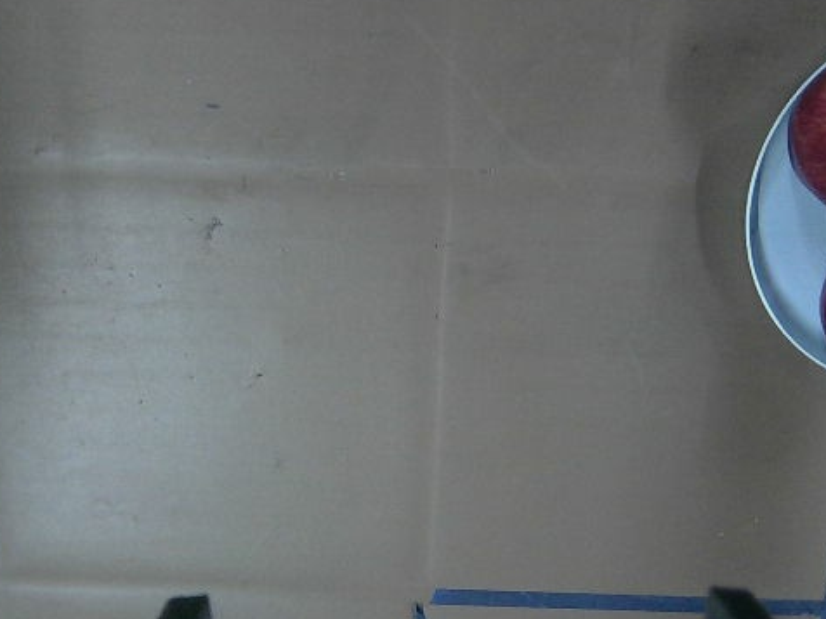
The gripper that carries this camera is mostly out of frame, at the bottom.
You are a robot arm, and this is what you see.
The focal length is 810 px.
Ignoring sideways offset, the plate at 773,236 is ahead of the fingertips along the tool axis by 26.0 centimetres.
Pointing the fingers straight at the plate at 773,236 calls for a shift of 18.0 centimetres right and 7.2 centimetres up.
